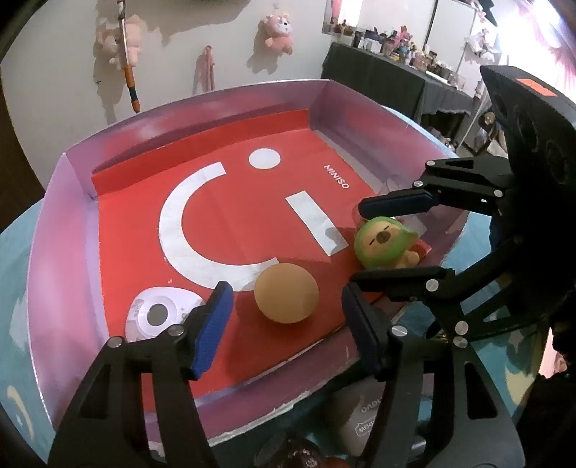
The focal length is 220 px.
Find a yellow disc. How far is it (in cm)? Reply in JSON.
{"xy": [287, 293], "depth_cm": 12.3}
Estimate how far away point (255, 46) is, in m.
0.852
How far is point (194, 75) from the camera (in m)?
0.815
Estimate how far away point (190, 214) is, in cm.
17.2
